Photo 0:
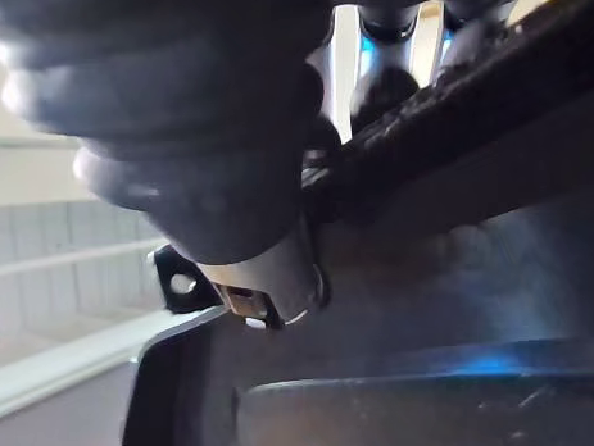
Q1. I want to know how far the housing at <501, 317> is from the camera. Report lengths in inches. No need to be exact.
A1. In this image, the depth of the housing at <501, 317> is roughly 4in.

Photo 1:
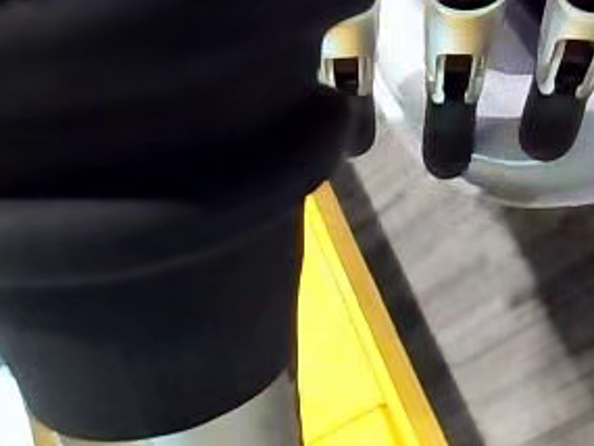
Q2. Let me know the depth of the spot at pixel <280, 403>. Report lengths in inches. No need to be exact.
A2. The spot at pixel <280, 403> appears at a camera distance of 3in.

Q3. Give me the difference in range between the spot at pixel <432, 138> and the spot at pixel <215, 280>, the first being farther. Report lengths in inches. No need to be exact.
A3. Seen from the camera, the spot at pixel <432, 138> lies further off than the spot at pixel <215, 280> by about 4in.

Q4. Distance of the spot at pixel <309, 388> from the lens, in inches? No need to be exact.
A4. Looking through the camera, the spot at pixel <309, 388> is about 20in away.

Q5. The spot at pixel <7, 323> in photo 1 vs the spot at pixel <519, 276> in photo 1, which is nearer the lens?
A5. From the camera's viewpoint, the closer of the spot at pixel <7, 323> in photo 1 and the spot at pixel <519, 276> in photo 1 is the spot at pixel <7, 323> in photo 1.

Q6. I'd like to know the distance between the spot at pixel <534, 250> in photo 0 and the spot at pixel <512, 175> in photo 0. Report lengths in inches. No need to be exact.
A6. The straight-line distance between the spot at pixel <534, 250> in photo 0 and the spot at pixel <512, 175> in photo 0 is 1in.

